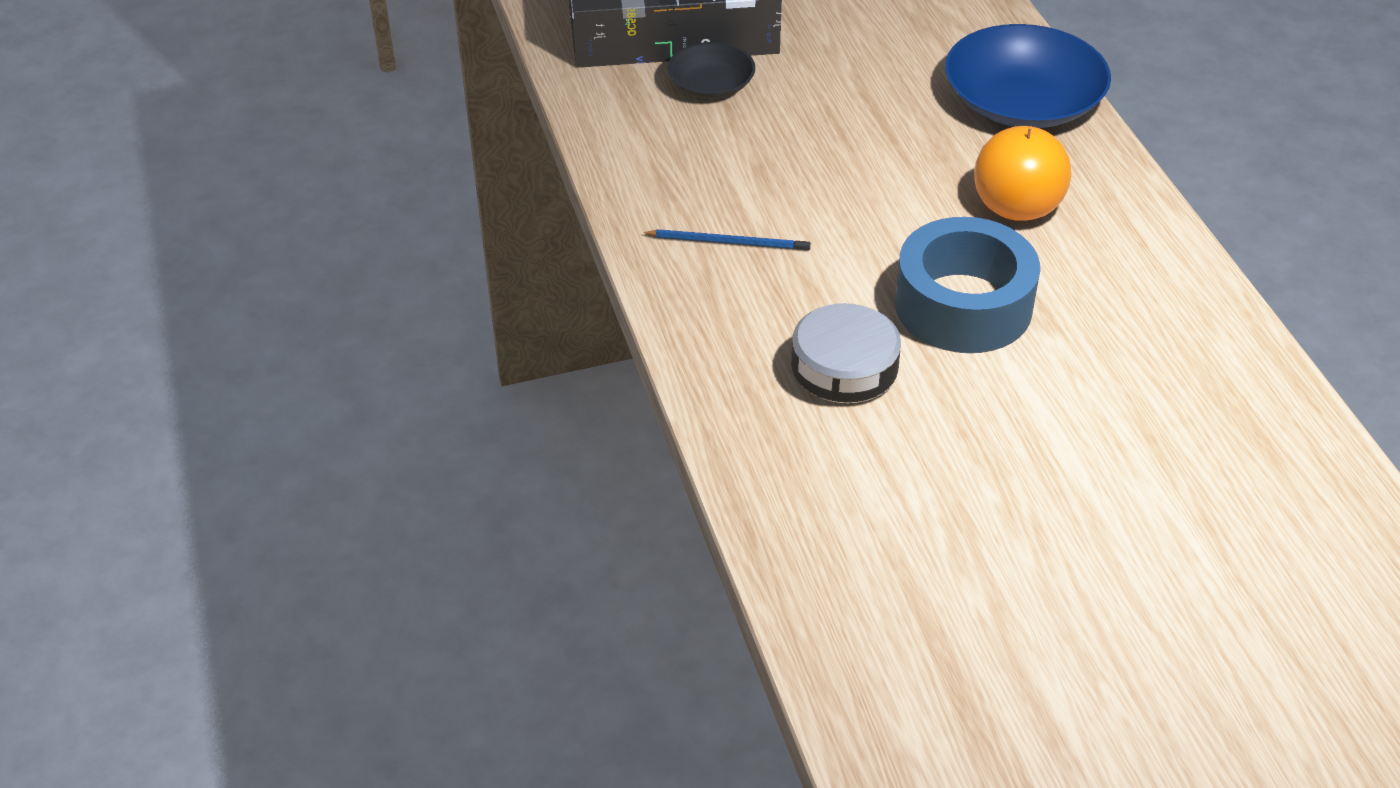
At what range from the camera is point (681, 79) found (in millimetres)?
1649

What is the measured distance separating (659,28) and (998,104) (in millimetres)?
327

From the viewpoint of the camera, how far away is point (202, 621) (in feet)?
7.211

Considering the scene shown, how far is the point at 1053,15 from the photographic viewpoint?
3.139 metres

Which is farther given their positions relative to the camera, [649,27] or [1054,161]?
[649,27]

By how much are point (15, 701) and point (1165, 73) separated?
2080 millimetres

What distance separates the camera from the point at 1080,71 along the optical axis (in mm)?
1640

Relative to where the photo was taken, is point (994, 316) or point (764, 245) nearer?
point (994, 316)

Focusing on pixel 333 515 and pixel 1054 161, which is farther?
pixel 333 515

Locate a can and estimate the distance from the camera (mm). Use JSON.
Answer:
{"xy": [845, 353], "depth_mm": 1350}

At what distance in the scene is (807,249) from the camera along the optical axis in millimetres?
1485

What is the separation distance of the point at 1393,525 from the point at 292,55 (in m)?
2.270

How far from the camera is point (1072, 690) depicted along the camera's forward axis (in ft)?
3.848

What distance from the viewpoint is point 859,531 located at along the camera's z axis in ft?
4.169

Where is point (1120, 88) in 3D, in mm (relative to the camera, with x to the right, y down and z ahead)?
(718, -522, 2983)

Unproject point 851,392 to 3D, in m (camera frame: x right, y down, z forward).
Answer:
(0.117, -0.001, 1.347)

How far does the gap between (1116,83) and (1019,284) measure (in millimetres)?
1730

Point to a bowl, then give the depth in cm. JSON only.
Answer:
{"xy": [711, 69], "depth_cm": 166.7}

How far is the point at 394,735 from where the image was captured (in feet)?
6.821
